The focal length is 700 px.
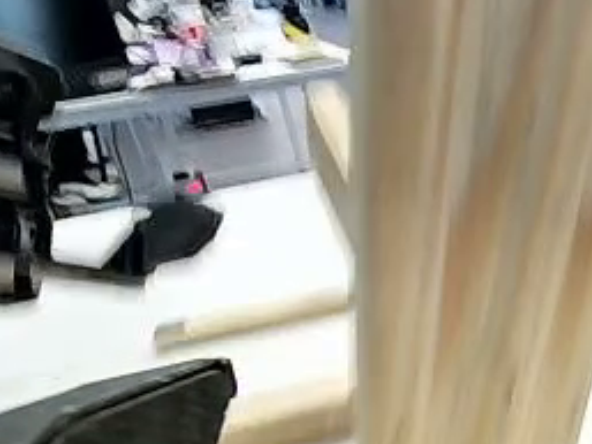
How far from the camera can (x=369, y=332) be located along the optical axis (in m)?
0.119

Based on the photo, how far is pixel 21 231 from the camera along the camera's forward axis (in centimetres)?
36.0

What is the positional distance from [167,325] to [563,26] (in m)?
0.497

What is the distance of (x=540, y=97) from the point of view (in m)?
0.099

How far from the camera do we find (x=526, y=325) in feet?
0.380

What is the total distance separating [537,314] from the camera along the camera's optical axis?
0.377ft

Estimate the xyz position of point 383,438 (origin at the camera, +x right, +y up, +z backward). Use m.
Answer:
(0.015, -0.040, -0.128)

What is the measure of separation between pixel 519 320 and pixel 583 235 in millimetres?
19

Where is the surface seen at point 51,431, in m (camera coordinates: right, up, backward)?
(-0.024, -0.022, -0.079)

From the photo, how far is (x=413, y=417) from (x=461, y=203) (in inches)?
1.68

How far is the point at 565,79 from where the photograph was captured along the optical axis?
0.319 feet

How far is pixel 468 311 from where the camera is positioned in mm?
114

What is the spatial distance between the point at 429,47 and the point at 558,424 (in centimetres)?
7.8

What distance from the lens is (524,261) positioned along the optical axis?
0.360 feet

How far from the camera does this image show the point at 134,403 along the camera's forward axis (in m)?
0.090

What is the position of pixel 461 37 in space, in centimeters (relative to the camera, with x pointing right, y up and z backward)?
(2.2, 2.5, -9.6)
